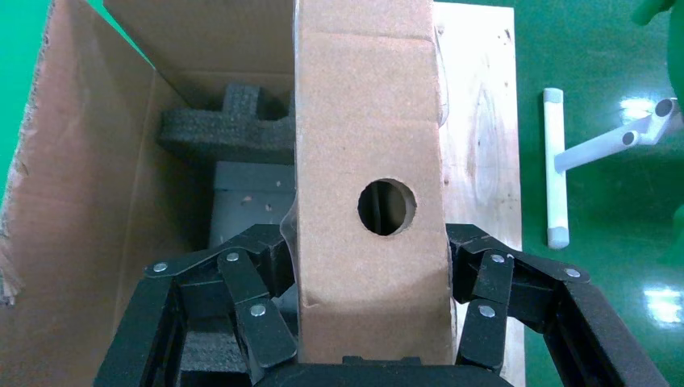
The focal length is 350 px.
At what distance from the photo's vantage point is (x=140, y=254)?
0.401 metres

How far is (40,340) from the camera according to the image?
0.275 meters

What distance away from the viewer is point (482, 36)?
1.101 m

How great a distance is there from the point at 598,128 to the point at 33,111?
1456 millimetres

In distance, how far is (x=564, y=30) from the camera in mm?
1215

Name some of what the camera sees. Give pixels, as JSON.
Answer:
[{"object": "cardboard box", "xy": [368, 162]}]

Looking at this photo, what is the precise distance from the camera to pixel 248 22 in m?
0.350

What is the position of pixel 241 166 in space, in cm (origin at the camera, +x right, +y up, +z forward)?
(-14.2, 4.3, 48.5)

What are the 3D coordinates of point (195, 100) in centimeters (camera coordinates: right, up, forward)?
(-20.2, 13.2, 47.6)

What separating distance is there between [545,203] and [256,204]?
1029mm

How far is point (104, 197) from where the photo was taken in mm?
341

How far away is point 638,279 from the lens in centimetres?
114.8

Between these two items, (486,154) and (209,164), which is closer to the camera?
(209,164)

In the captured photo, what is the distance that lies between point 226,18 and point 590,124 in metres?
1.283

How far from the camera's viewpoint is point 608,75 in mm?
1213

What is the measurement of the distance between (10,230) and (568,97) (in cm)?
143.0

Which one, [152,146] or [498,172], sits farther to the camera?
[498,172]
